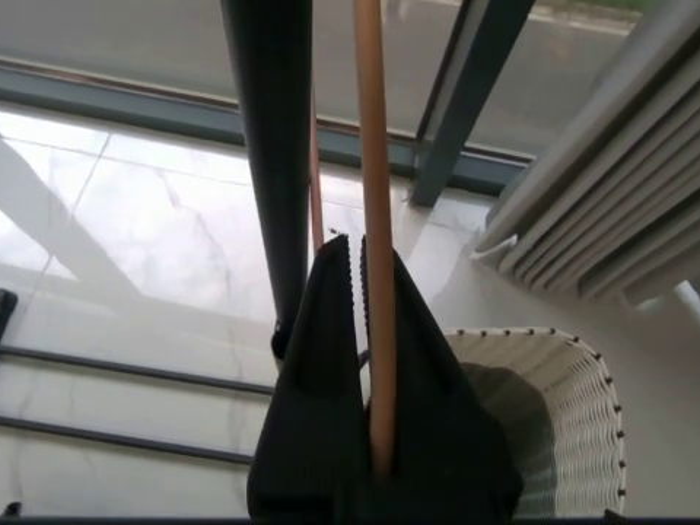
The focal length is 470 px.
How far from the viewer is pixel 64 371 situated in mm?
1003

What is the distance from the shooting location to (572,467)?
71.3 cm

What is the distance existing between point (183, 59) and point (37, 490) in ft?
3.318

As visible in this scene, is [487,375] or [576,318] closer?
[487,375]

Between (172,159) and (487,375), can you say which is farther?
(172,159)

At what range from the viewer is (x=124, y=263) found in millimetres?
1113

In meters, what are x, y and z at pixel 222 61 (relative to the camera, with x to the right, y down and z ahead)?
(-0.307, -0.482, 1.112)

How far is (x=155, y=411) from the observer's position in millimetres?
996

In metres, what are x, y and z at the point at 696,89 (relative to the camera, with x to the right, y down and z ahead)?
(0.486, -0.244, 0.697)

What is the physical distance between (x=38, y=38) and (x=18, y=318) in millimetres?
696

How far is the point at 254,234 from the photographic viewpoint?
1181 mm

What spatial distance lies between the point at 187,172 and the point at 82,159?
0.286 meters

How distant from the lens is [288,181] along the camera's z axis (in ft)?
0.539

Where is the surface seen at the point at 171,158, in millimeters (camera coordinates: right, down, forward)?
(-480, -280, 1234)

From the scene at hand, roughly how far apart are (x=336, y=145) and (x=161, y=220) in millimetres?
488

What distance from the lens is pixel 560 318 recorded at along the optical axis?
1.221 m

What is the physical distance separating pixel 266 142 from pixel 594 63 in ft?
3.288

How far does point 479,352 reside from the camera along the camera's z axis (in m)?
0.746

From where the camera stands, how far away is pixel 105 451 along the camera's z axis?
955 mm

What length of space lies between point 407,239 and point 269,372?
47.9 cm
